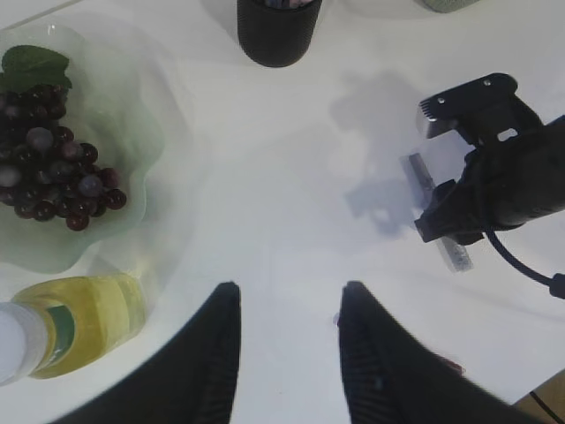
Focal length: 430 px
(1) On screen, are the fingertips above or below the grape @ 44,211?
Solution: In the shot, the fingertips are below the grape @ 44,211.
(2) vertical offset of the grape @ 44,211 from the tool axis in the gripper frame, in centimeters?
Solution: It's 7.1 cm down.
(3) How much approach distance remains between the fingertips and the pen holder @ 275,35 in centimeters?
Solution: 33.3 cm in the pointing direction.
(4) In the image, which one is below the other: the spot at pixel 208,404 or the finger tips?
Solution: The spot at pixel 208,404 appears below the finger tips in the image.
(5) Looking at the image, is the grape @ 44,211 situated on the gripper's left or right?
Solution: Going by the photo, left.
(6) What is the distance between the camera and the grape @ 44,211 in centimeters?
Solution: Roughly 37.0 cm from the viewpoint.
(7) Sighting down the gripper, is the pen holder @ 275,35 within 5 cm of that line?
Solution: no
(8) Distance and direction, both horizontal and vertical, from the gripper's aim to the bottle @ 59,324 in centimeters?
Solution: You'd go 13.0 cm left and 8.4 cm down.
